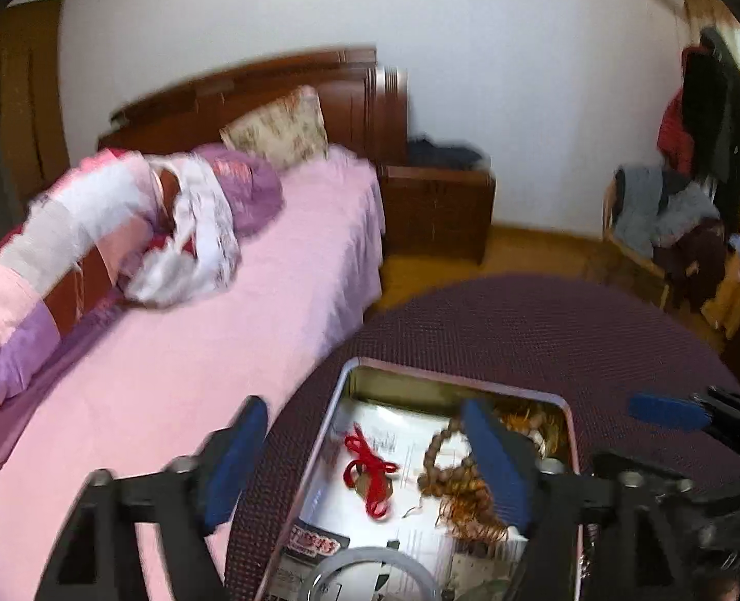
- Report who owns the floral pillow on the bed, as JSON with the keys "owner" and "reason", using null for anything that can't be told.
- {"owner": null, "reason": "The photo doesn't show who owns the pillow."}
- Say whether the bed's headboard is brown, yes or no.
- Yes, it's brown.
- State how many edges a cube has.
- 12 edges
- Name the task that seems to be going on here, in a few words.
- Handling small trinkets in a metal tin
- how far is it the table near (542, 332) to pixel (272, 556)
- The distance is about 30.2 centimetres.
